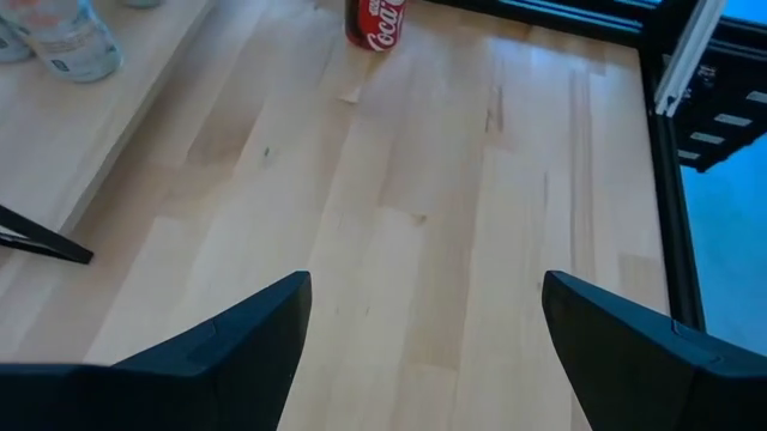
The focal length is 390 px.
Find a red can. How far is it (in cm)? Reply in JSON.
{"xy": [381, 23], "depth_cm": 40.9}
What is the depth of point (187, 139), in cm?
37.5
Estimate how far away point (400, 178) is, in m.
0.379
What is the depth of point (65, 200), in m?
0.292
